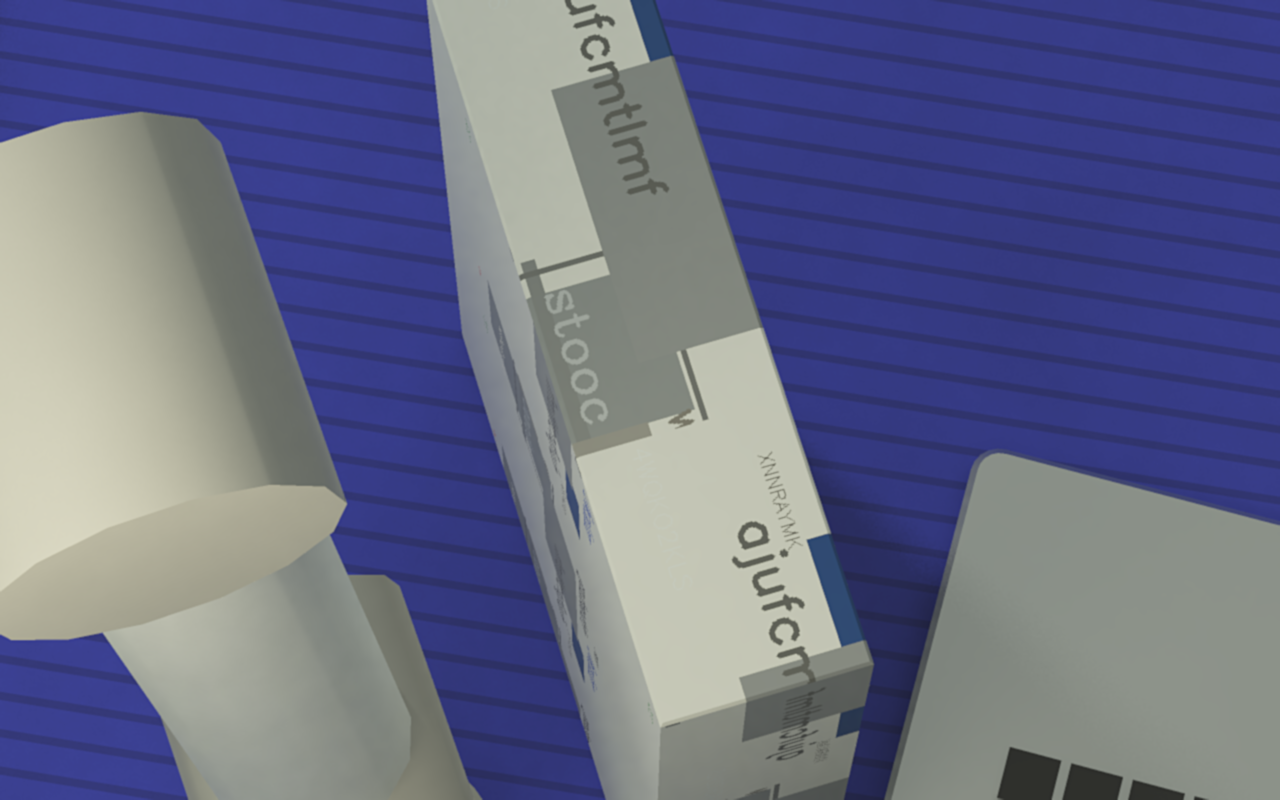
**Question:** Identify the one closer to the camera: the point at (712, 235) or the point at (34, 666).
**Answer:** point at (712, 235)

**Question:** Which one is more in the foreground, the point at (642, 209) or the point at (1217, 614)?
**Answer:** point at (642, 209)

**Question:** the depth at the point at (29, 10)? Use centimeters. Roughly is fine. Number only.
**Answer:** 146

**Question:** Where along the depth axis is the point at (1051, 670), counting from the camera? Use centimeters. Roughly is fine. Number only.
**Answer:** 138

